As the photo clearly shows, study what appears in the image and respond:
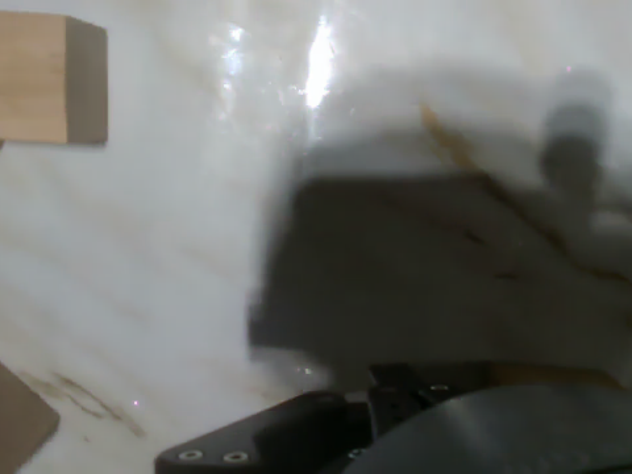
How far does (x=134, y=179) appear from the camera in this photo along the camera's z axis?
0.923 ft

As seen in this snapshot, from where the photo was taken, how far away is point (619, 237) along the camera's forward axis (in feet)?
0.94

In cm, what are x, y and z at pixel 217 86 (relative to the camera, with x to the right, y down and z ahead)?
(-4.5, -7.0, 27.4)

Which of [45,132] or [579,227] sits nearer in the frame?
[45,132]

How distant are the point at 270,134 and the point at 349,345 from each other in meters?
0.11

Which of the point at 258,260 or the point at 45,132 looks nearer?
the point at 45,132

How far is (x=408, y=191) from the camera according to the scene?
283 millimetres

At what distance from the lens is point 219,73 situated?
0.894ft

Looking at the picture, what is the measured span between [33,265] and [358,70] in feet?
0.60

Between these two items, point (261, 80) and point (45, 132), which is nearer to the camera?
point (45, 132)

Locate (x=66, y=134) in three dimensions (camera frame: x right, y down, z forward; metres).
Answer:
(-0.098, -0.040, 0.230)

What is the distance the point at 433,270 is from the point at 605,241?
80 millimetres

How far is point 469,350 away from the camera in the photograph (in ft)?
0.97

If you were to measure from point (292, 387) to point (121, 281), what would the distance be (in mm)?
101

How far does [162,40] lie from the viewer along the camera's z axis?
0.885ft

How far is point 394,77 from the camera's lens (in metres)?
0.27

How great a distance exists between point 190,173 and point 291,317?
8.6cm

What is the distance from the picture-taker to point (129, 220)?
0.936 feet

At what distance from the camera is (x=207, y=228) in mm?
286

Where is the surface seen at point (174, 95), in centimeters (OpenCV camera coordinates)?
(-6.6, -6.6, 27.4)

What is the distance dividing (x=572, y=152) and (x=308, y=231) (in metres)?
0.13
